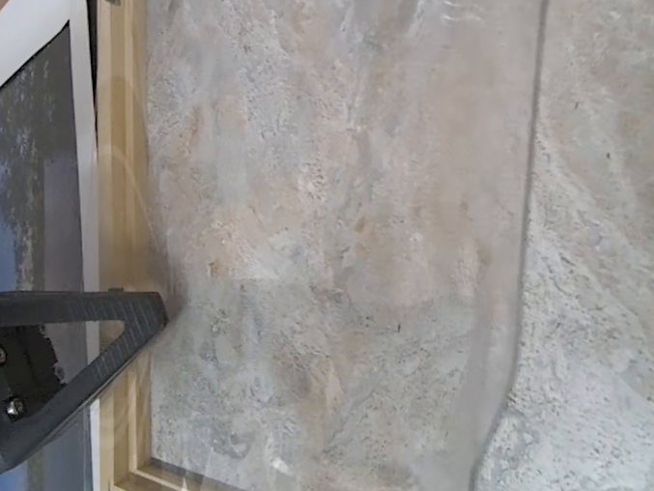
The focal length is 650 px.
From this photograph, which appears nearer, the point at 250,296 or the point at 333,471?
the point at 333,471

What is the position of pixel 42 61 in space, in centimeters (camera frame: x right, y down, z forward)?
(-17.6, -11.1, 44.8)

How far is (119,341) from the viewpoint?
314 mm

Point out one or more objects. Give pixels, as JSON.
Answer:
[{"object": "clear sheet", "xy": [397, 83]}]

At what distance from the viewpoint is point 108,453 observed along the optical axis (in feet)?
1.12

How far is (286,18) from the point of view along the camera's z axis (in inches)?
10.05

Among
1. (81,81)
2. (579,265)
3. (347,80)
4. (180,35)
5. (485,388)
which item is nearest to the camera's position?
(579,265)

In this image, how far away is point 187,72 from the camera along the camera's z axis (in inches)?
12.35

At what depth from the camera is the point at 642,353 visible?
0.15m

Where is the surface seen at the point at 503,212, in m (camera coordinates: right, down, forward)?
(0.051, -0.008, 0.178)

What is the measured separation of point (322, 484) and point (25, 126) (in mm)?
339

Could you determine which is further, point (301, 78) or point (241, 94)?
point (241, 94)

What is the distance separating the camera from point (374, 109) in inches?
8.58

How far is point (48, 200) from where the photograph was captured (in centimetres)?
43.9

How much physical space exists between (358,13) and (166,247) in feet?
0.51

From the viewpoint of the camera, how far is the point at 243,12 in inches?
10.96

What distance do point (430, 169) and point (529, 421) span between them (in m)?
0.08

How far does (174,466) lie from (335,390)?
0.399 feet
